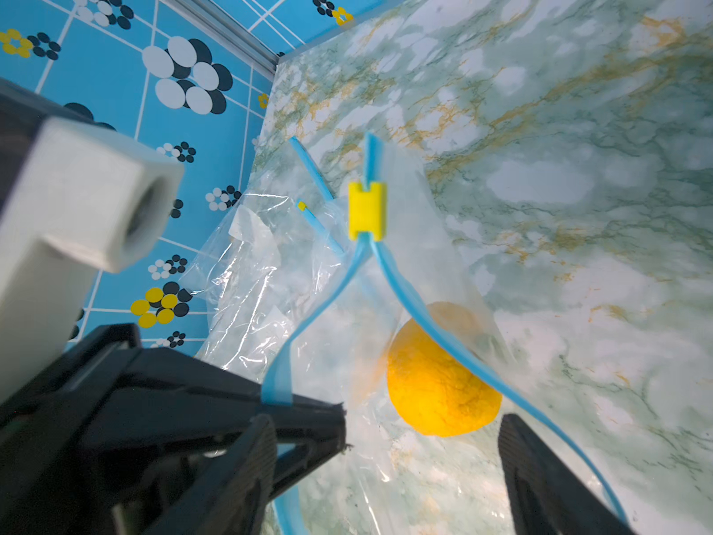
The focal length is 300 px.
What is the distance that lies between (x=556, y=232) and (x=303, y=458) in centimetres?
23.5

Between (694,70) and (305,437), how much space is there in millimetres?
331

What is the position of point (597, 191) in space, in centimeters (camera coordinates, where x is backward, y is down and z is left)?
(-21.7, -5.6, -18.7)

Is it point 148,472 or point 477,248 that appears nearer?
point 148,472

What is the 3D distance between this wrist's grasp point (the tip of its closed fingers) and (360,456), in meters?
0.259

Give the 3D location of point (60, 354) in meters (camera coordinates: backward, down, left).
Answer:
(-0.115, 0.028, 0.104)

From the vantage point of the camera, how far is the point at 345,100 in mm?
449

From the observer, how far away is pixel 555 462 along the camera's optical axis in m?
0.071

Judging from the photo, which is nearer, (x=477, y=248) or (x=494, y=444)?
(x=494, y=444)

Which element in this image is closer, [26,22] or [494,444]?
[494,444]

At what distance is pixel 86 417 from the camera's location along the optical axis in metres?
0.091

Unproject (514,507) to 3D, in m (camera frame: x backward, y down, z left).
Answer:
(-0.081, 0.063, -0.044)

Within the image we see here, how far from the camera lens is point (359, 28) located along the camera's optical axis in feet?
1.517

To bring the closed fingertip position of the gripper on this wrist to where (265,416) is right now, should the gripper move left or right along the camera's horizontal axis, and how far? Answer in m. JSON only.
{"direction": "left", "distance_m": 0.034}

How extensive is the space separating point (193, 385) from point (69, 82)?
60.5 centimetres

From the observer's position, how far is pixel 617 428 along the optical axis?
0.188m

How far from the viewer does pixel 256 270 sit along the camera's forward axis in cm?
51.3

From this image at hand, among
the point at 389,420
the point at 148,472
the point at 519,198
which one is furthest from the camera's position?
the point at 389,420

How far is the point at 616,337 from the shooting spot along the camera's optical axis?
7.70 inches

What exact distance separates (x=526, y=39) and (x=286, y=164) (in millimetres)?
375

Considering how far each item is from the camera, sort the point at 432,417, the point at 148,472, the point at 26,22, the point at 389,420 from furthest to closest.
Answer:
the point at 26,22 → the point at 389,420 → the point at 432,417 → the point at 148,472

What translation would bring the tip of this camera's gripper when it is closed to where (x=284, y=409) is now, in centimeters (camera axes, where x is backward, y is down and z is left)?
(-2.0, 0.1, 3.5)

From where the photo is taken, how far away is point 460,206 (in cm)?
29.1

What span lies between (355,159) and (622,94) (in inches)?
11.14

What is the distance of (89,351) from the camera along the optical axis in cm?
12.5

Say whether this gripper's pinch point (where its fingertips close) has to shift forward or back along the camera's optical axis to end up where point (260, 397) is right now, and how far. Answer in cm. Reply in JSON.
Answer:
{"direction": "forward", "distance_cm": 2.1}

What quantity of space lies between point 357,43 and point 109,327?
19.06 inches
